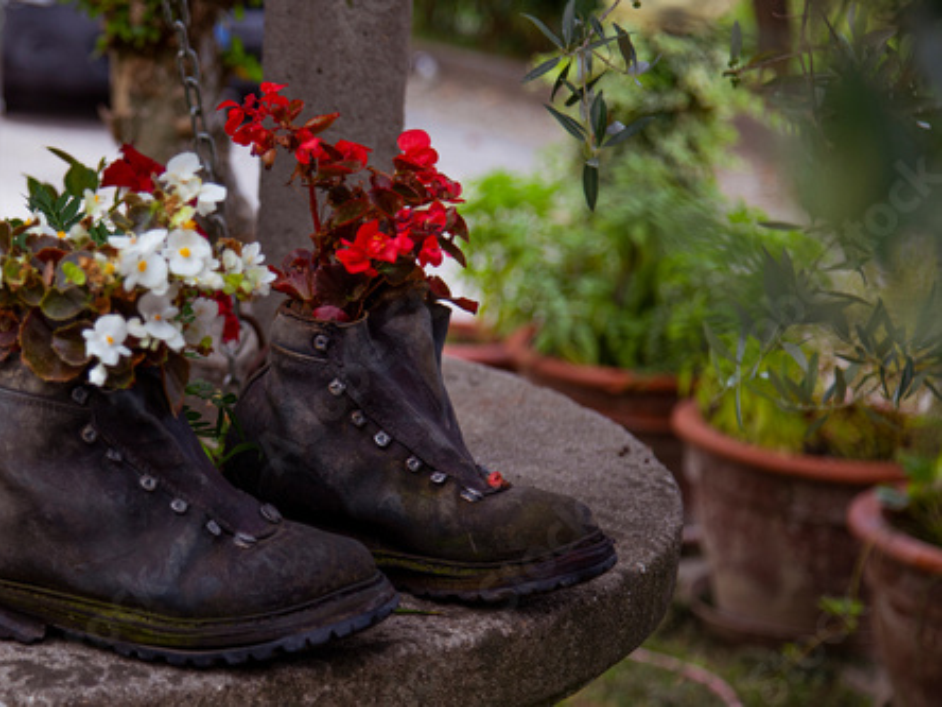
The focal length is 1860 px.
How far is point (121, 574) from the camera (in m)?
1.069
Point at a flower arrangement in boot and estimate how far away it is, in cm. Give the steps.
Pixel: (387, 381)
Edges: (268, 83), (467, 597)
Size in the image = √((467 − 268)² + (597 − 83)²) = 551 px
Physical size ≈ 34.9 cm
Distance from the camera = focal length × physical size ÷ size in the image = 1860 × 34.9 ÷ 551 = 117.8 cm
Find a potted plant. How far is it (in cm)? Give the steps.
Pixel: (109, 432)
Edges: (28, 185), (198, 665)
Size in the image = √((198 − 28)² + (665 − 185)²) = 509 px
Physical size ≈ 29.7 cm
Distance from the camera = focal length × physical size ÷ size in the image = 1860 × 29.7 ÷ 509 = 108.5 cm
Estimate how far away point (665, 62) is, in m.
3.042
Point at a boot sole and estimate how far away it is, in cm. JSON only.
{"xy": [147, 627], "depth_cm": 106.5}
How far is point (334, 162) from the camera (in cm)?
120.2
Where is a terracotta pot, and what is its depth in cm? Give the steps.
Pixel: (773, 527)
Edges: (694, 402), (813, 633)
Size in the image = √((813 − 694)² + (633 − 402)²) = 260 px
Physical size ≈ 35.0 cm
Distance from the camera = focal length × physical size ÷ size in the image = 1860 × 35.0 ÷ 260 = 250.4 cm
